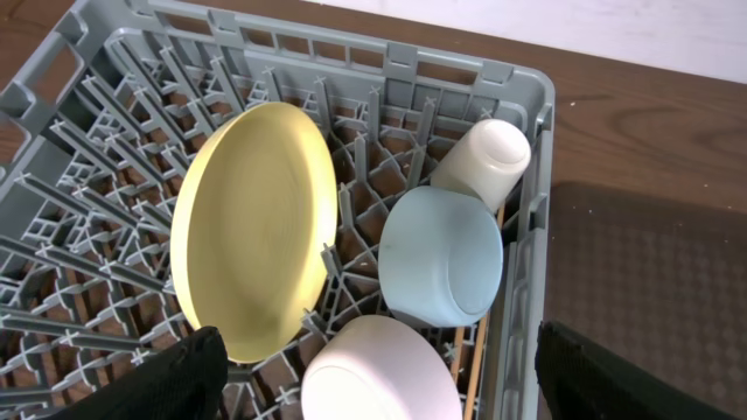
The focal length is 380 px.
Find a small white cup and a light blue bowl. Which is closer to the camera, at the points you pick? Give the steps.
Small white cup: pixel (481, 168), depth ≈ 32.1 cm
Light blue bowl: pixel (441, 245), depth ≈ 26.2 cm
Depths: 26.2 < 32.1
Closer: light blue bowl
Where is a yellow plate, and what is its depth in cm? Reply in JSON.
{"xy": [255, 215], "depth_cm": 28.3}
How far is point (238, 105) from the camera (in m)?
0.431
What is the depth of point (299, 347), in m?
0.347
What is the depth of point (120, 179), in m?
0.412
